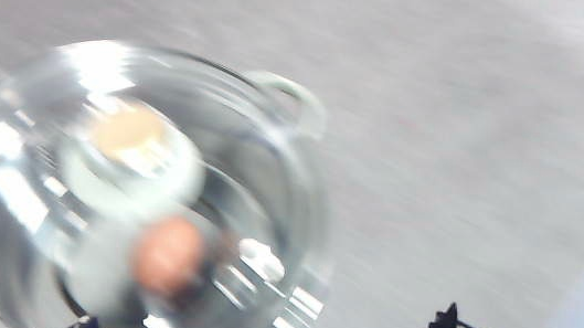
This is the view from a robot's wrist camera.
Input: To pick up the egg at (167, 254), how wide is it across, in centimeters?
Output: roughly 4.2 centimeters
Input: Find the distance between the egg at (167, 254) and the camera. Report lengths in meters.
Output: roughly 0.306 meters
